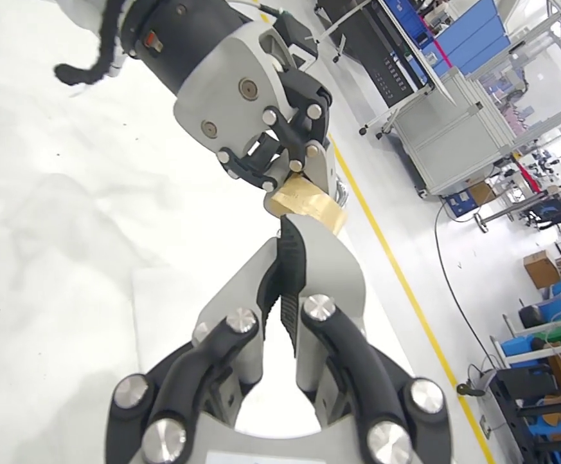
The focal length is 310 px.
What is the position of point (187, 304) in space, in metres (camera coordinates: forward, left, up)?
(0.321, 0.098, -0.077)

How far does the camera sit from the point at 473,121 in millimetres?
2773

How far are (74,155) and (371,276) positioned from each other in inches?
70.59

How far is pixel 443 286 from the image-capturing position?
250.6cm

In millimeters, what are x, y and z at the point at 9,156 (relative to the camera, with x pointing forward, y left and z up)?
(271, 262, 74)

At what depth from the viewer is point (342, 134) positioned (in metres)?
2.581

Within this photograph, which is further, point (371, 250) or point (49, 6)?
point (371, 250)

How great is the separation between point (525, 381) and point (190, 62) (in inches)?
99.98

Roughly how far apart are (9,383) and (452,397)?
225.9 cm

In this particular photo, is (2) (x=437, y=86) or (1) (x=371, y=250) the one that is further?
(2) (x=437, y=86)

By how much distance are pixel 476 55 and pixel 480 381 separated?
6.866 meters

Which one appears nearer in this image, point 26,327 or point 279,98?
point 279,98

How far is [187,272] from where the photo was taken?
13.28 inches

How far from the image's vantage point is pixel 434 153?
3029mm

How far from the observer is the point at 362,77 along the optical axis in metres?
3.624

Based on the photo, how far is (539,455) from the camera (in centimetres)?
187.0

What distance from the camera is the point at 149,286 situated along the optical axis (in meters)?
0.305

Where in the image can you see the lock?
(306,203)
